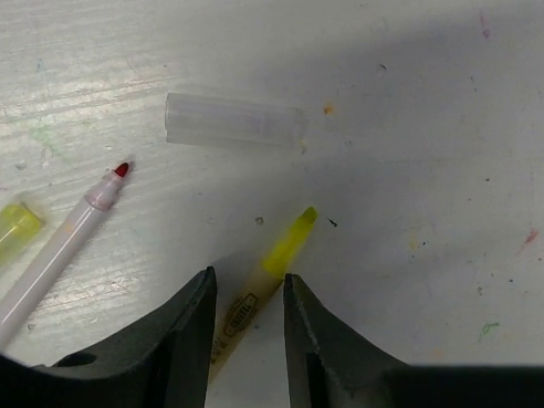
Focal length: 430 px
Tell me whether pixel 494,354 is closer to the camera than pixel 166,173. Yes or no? No.
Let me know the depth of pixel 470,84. 14.9 centimeters.
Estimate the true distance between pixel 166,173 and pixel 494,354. 14.8 centimeters.
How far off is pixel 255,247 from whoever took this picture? 15.1 centimeters.
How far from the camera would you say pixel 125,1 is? 13.1 centimeters.
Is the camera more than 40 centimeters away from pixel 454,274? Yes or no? No.
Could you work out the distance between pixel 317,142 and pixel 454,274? 7.4 centimeters.
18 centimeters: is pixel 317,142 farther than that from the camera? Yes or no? No.
